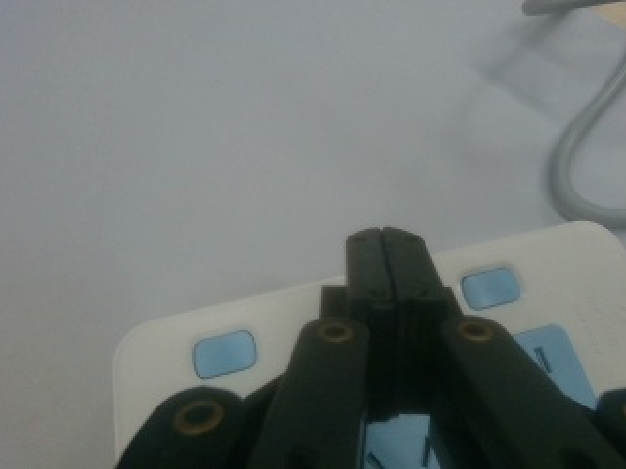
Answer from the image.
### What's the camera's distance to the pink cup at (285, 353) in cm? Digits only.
not in the image

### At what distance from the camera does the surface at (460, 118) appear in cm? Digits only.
19.5

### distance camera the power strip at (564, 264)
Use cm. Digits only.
13.4

